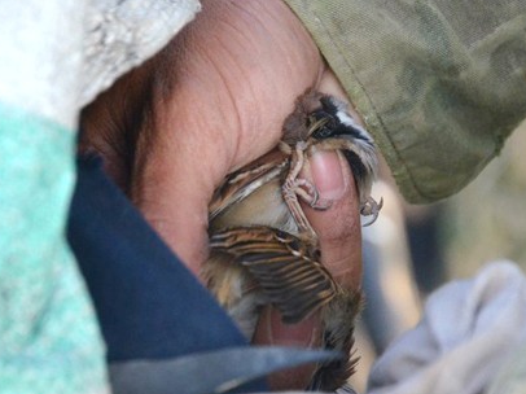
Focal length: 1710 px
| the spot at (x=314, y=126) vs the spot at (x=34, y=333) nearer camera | The spot at (x=34, y=333) |
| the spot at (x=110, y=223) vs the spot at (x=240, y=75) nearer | The spot at (x=110, y=223) |
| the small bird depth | 658 mm |
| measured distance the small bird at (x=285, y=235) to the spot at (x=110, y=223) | 103 mm |
